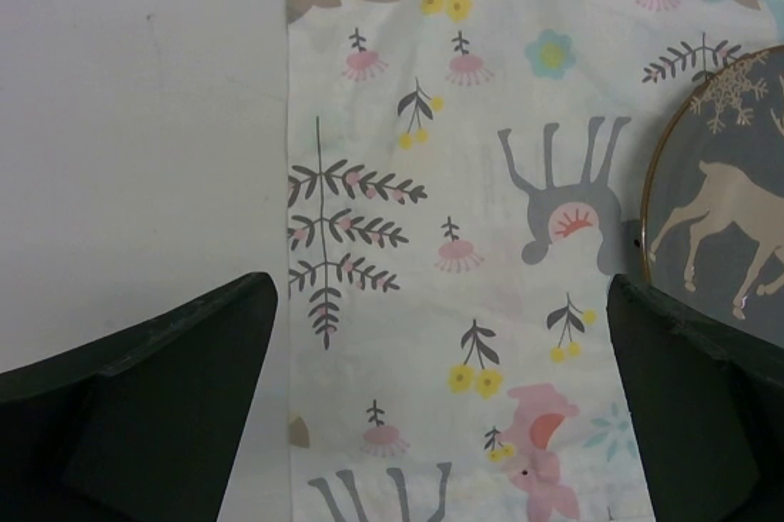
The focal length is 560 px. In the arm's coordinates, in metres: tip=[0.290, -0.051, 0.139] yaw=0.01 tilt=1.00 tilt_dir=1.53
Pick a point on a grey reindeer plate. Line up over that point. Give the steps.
Grey reindeer plate: pixel (777, 196)
Where the gripper would land: (427, 285)
Gap right in the picture ≈ 0.189 m
Gap up in the picture ≈ 0.047 m
Picture right, in the arm's axes = (cos(yaw), sin(yaw)) = (cos(0.01), sin(0.01)) = (1.000, 0.010)
Picture up, in the arm's axes = (-sin(yaw), cos(yaw)) = (-0.010, 1.000)
Move = gap right · picture right + gap up · picture up = 0.189 · (1.000, 0.010) + 0.047 · (-0.010, 1.000) = (0.189, 0.049) m
Target = tip + move = (0.290, -0.051) + (0.189, 0.049) = (0.479, -0.002) m
Length of the move = √(0.189² + 0.049²) = 0.195 m
Lined up before the move (within 0.02 m)? 0.195 ≥ 0.02, so no
